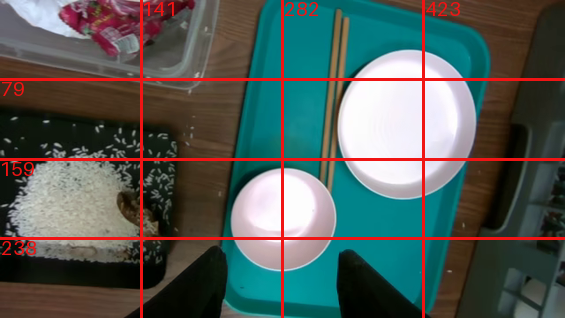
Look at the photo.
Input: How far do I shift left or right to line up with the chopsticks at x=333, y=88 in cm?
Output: 6.4 to the right
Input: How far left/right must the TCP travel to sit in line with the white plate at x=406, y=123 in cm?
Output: 16.1 to the right
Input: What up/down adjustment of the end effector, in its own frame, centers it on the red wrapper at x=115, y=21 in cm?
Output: 7.1 up
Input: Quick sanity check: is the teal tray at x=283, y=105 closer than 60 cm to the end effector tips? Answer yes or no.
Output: Yes
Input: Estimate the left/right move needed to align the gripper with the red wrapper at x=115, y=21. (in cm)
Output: 16.0 to the left
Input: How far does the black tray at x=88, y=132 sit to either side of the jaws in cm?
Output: 22.7 to the left
